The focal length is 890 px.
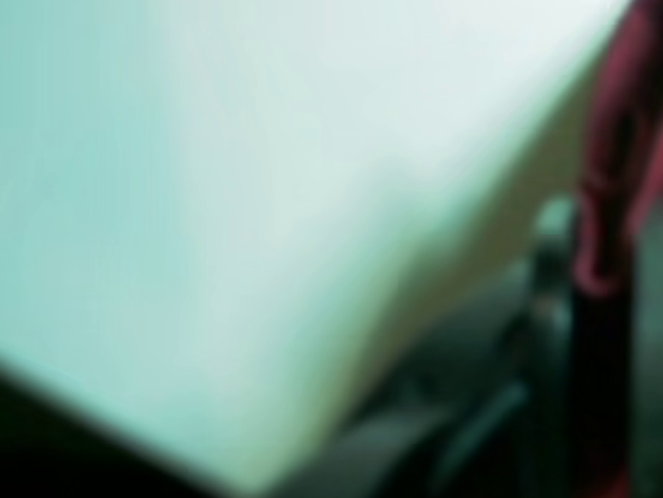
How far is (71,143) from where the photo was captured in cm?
20.7

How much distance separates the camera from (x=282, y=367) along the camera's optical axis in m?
0.202

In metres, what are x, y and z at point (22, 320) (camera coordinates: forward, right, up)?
(0.212, -0.060, -0.015)

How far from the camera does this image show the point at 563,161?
186mm

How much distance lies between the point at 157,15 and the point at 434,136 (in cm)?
5.9

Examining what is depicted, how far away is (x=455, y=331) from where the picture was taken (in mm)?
98

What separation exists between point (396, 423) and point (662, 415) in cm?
3.0

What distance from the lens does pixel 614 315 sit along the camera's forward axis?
0.337 ft

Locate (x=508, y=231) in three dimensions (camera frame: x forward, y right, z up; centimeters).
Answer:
(18.9, 3.7, 0.4)

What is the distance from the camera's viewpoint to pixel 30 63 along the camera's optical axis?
0.207 meters

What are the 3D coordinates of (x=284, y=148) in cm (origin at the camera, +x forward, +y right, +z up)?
(19.8, -0.8, 2.0)

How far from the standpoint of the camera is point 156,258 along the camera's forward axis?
8.09 inches

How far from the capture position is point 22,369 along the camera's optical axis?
214 mm

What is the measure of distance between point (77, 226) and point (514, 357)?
0.135m

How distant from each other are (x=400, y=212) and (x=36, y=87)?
0.075 metres

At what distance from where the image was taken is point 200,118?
0.201 m

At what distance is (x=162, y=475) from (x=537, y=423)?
0.976m

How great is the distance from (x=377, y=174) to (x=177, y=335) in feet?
0.177
